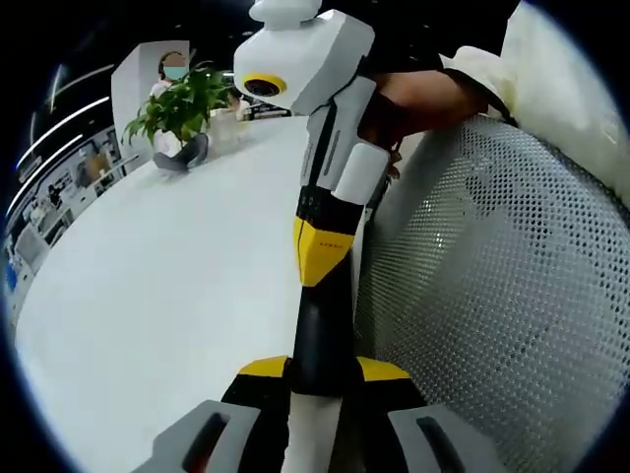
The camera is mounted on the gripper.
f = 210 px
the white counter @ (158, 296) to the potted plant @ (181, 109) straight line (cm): 54
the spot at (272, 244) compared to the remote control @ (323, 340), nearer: remote control @ (323, 340)
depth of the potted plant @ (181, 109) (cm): 36
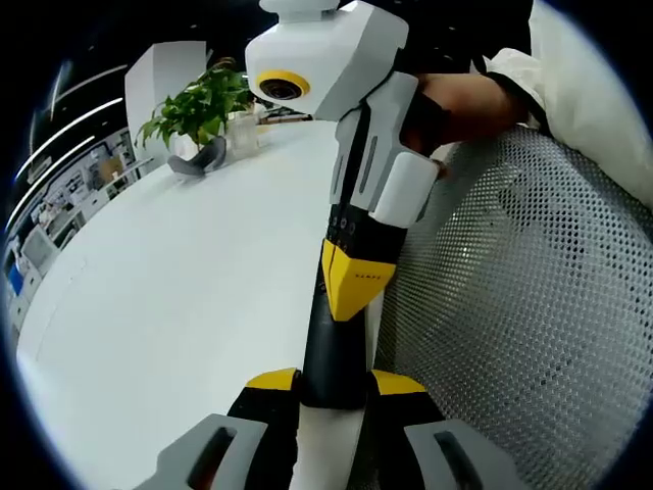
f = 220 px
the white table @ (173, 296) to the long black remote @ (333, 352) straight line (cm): 17
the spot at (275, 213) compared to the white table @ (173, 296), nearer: white table @ (173, 296)
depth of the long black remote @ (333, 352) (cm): 12
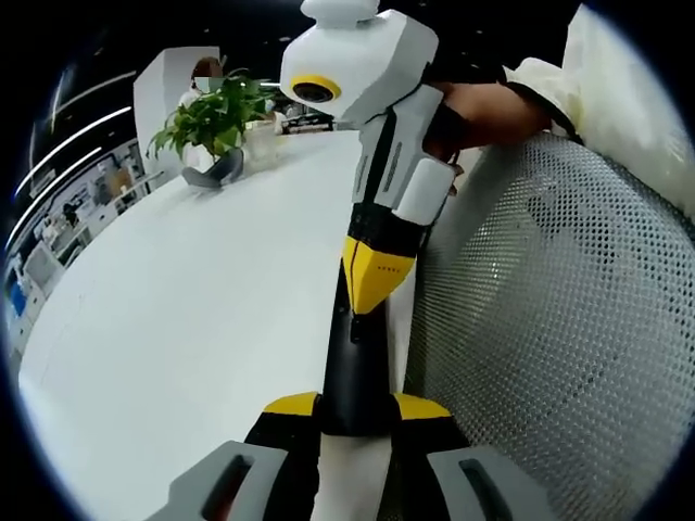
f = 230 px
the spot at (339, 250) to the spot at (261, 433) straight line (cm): 19
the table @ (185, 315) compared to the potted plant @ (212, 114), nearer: table
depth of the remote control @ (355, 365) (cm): 12
